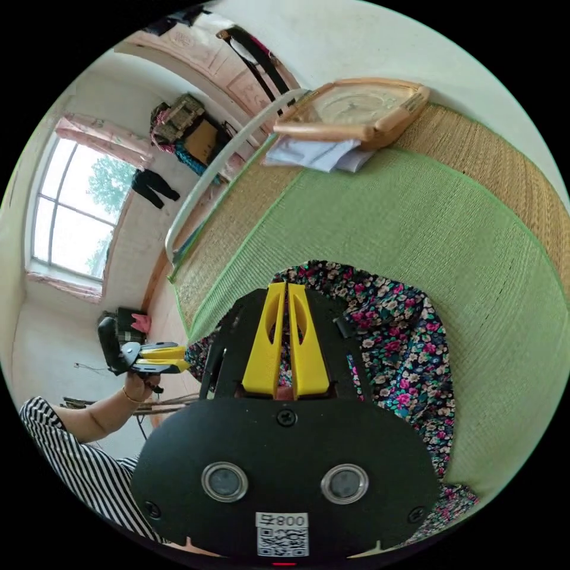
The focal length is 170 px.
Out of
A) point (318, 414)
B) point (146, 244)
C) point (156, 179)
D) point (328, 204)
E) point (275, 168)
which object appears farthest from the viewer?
point (146, 244)

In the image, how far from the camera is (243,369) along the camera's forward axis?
0.07 m

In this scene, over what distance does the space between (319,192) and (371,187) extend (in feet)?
0.34

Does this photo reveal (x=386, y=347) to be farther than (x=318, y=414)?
Yes

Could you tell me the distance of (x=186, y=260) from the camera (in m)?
0.56

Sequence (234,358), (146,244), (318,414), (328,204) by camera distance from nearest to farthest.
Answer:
1. (318,414)
2. (234,358)
3. (328,204)
4. (146,244)

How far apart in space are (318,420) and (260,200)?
45.1cm

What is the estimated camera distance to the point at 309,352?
0.237 feet

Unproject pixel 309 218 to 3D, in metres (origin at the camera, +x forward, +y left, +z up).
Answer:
(0.304, -0.045, 0.138)

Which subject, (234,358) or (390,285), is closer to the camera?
(234,358)

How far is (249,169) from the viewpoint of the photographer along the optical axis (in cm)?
47.2

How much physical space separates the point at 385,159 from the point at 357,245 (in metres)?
0.20

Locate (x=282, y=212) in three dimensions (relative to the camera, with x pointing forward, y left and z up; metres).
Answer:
(0.345, 0.008, 0.171)

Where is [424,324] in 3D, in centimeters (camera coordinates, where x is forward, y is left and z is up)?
(16.2, -17.1, -4.2)

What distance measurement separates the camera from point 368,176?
24.8cm

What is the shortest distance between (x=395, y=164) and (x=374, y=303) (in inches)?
10.53

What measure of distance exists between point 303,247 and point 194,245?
449mm

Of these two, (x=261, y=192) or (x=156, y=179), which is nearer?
(x=261, y=192)

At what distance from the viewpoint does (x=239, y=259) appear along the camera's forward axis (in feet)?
1.28

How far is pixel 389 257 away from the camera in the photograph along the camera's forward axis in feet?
0.70

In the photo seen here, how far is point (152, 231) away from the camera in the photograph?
83.06 inches

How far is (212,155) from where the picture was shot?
1.33m

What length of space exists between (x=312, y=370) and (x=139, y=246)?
3289 millimetres
